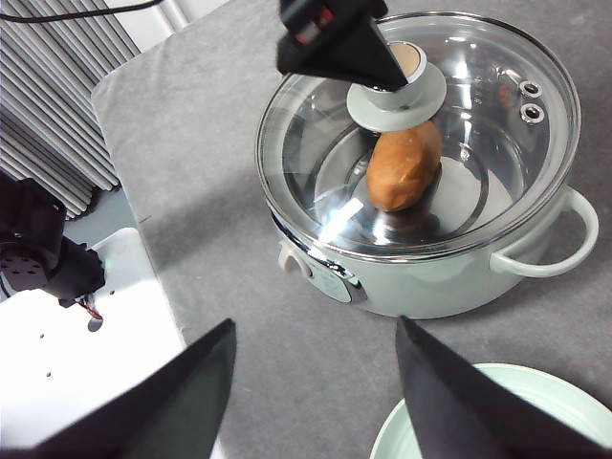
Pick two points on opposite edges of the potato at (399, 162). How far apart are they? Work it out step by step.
Physical size ≈ 5.8 cm
Endpoints: (373, 154), (434, 174)
Apparent size = sqrt((434 - 373)^2 + (174 - 154)^2) = 64 px
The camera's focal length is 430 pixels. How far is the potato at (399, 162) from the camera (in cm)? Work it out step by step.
Depth = focal length * physical size / apparent size = 430 * 5.8 / 64 = 39.0 cm
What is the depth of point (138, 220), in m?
0.547
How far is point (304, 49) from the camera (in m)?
0.262
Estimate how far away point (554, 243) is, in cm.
39.6
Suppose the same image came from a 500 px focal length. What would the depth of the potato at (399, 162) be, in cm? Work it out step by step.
Depth = focal length * physical size / apparent size = 500 * 5.8 / 64 = 45.3 cm
